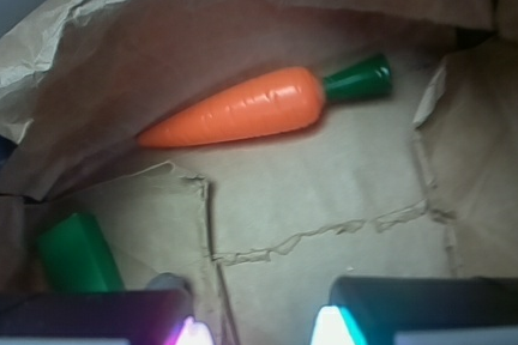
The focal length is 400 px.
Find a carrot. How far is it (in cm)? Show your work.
Location: (265, 106)
Edge pixels: (151, 127), (391, 79)
Size in pixels = √((391 − 151)² + (127 − 79)²) = 245 px
Physical size ≈ 12.3 cm
Distance from the camera = focal length × physical size ÷ size in pixels = 400 × 12.3 ÷ 245 = 20.1 cm
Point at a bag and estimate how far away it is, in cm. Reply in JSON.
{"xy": [98, 1], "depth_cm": 14.0}
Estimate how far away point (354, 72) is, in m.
0.189
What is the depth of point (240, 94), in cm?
19.5
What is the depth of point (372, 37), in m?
0.193
